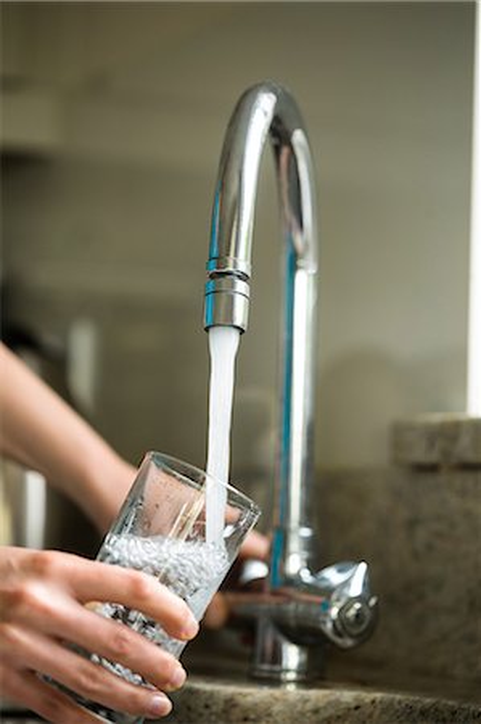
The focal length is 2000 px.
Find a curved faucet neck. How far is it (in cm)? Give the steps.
Pixel: (245, 176)
Edge pixels: (246, 279), (274, 84)
Size in the image = sqrt((274 - 246)^2 + (279 - 84)^2) = 197 px
Physical size: about 11.3 cm
Distance from the camera = focal length * physical size / size in the image = 2000 * 11.3 / 197 = 114.7 cm
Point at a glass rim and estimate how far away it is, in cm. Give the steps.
Pixel: (203, 475)
Edge pixels: (147, 451), (261, 510)
Size in the image = sqrt((261 - 147)^2 + (510 - 451)^2) = 128 px
Physical size: about 6.8 cm
Distance from the camera = focal length * physical size / size in the image = 2000 * 6.8 / 128 = 106.2 cm
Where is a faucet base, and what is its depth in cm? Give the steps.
Pixel: (283, 657)
Edge pixels: (256, 642), (320, 674)
Size in the image = sqrt((320 - 256)^2 + (674 - 642)^2) = 72 px
Physical size: about 4.6 cm
Distance from the camera = focal length * physical size / size in the image = 2000 * 4.6 / 72 = 127.8 cm
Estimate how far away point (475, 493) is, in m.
1.325
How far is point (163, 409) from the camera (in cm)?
164.2
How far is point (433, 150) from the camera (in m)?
1.458
